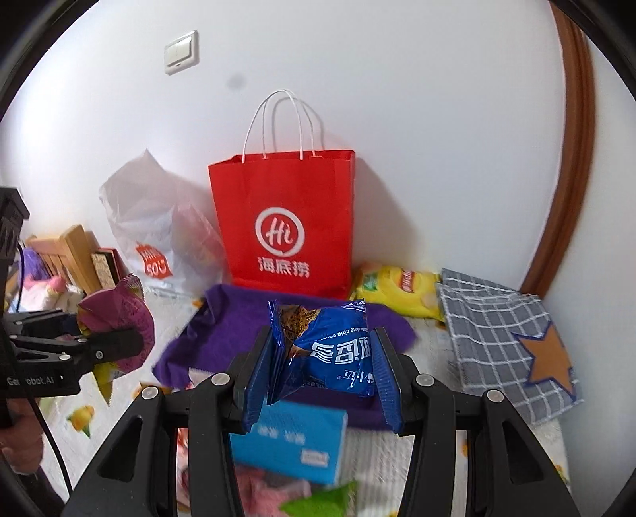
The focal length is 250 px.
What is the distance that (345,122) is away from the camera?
0.361 m

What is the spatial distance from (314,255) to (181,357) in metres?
0.273

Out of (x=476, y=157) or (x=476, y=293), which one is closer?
(x=476, y=157)

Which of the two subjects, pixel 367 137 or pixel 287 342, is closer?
pixel 287 342

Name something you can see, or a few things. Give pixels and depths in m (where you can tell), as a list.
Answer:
- light blue box (294,442): 0.203 m
- grey checked pouch (501,338): 0.346 m
- green pack (322,501)
- yellow chip bag (398,290): 0.437 m
- blue cookie pack (334,342): 0.112 m

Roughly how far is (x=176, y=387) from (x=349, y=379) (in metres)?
0.313

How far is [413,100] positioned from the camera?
0.316m

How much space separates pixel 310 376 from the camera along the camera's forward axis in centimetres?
10.6

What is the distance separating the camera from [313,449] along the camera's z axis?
197mm

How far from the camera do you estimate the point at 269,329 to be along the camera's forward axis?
108 millimetres

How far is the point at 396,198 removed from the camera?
16.81 inches

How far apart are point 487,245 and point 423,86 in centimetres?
34.5

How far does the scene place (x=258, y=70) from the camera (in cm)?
31.4

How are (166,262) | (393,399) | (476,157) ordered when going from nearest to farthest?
(393,399) < (476,157) < (166,262)

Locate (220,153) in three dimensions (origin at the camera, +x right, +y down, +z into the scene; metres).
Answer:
(-0.204, -0.233, 0.417)

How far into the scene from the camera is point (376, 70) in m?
0.295

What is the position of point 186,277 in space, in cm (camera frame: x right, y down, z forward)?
(-27.0, 1.5, 43.3)

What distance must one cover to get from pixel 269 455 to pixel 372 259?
41.3 cm
